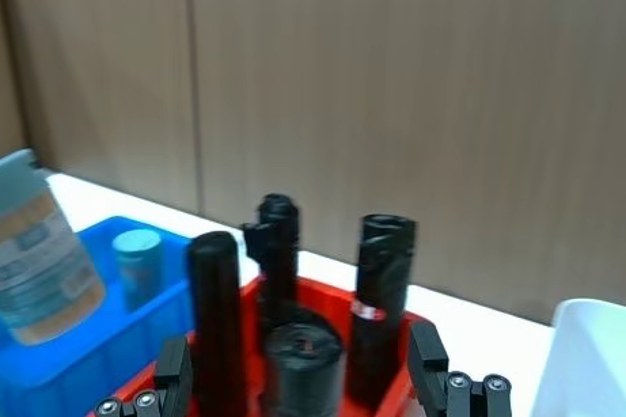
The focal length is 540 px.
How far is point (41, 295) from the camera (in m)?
0.238
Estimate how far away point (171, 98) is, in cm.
75.6
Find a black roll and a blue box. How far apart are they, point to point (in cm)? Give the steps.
Black roll: at (212, 254), depth ≈ 38.4 cm
Blue box: at (40, 390), depth ≈ 38.9 cm
Gap across the image ≈ 16.3 cm
Depth gap = 38.9 - 38.4 = 0.5 cm
Total distance = √(gap across the image² + depth gap²) = √(16.3² + 0.5²) = 16.3 cm
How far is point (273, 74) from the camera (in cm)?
65.9
